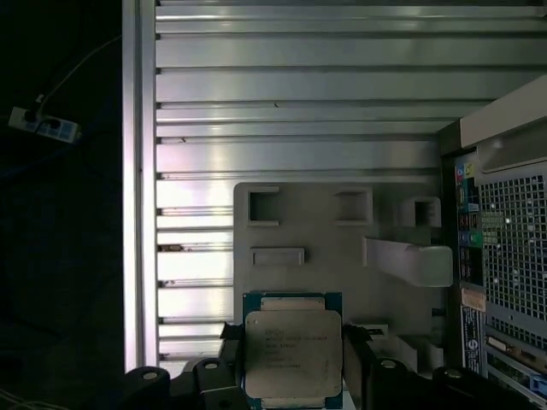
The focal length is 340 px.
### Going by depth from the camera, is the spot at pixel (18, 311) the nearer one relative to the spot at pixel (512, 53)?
nope

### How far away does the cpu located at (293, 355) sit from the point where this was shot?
14.7 centimetres

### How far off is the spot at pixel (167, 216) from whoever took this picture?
37.4 centimetres

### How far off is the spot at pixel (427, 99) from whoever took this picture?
38.4 centimetres

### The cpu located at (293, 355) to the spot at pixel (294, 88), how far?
30.8 centimetres

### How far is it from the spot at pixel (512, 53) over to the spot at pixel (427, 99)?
11.4 centimetres

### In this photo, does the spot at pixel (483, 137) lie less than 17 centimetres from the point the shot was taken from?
nope

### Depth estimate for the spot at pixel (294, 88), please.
38.1 centimetres

